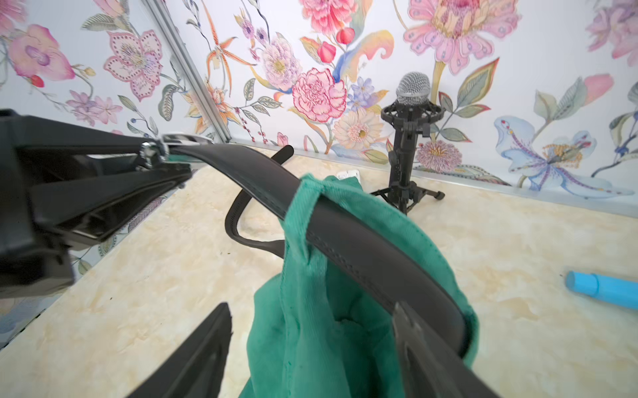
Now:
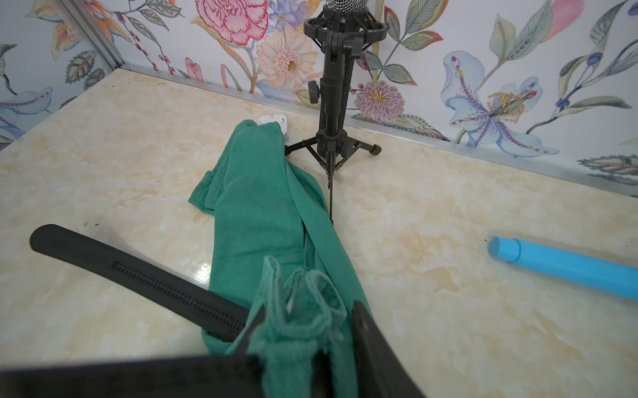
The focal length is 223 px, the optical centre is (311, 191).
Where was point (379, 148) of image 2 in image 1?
[443, 194]
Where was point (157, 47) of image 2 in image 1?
[258, 126]
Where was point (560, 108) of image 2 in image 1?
[621, 154]
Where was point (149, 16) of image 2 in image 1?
[258, 108]
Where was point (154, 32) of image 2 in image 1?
[258, 117]
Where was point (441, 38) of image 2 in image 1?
[489, 108]
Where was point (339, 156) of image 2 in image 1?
[410, 202]
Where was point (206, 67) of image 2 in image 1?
[292, 137]
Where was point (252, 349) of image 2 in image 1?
on the gripper
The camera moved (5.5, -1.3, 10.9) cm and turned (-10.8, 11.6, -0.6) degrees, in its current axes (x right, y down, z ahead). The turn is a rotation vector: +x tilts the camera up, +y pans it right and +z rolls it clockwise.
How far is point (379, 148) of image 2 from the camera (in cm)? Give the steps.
In image 1: (443, 194)
Lens distortion: small
With the camera's turn undone = (443, 194) rotated by (10.8, -11.6, 0.6) degrees = (389, 154)
Shift in x = 389 - 379 = 10 px
Pixels from centre = 389 - 311 = 78 px
Depth = (focal length * move right - pixels from centre * move ahead) / shift = (223 * 5.5 - 78 * 10.9) / 10 = (1226.5 - 850.2) / 10 = 376.3 / 10 = 37.6 cm
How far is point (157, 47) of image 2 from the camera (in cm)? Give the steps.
In image 1: (258, 126)
Lens distortion: small, but non-square pixels can throw off triangulation
Depth: about 53.2 cm
